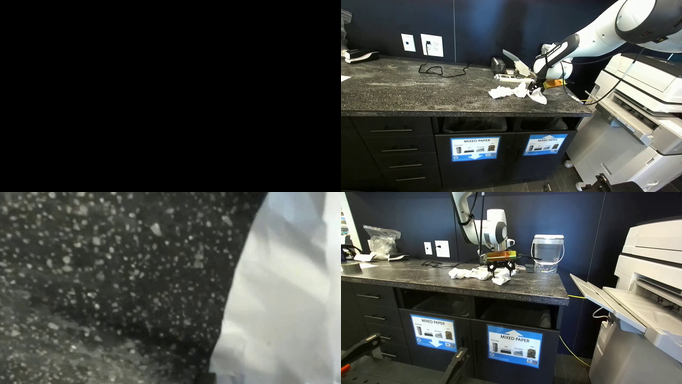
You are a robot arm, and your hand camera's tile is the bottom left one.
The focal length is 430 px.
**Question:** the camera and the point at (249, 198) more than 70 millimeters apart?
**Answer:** Yes.

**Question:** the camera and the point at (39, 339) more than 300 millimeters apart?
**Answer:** No.

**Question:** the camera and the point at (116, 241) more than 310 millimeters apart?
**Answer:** No.

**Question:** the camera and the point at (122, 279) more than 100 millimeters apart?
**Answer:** Yes.

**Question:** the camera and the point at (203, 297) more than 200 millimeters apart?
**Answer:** No.

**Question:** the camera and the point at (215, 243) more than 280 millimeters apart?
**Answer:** No.

